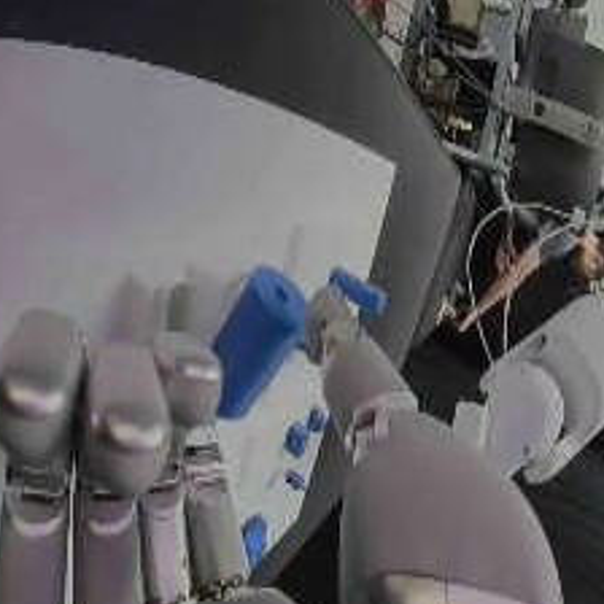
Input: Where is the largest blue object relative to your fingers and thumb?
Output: Between the fingers and the thumb
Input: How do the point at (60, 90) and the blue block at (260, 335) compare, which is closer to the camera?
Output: The point at (60, 90) sits closer.
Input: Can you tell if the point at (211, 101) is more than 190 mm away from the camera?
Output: No
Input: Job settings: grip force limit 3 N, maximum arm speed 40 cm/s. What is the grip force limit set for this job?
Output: 3 N
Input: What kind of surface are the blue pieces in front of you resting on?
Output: They are resting on a smooth, white, flat surface with a dark border.
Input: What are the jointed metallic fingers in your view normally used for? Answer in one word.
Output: Grasping
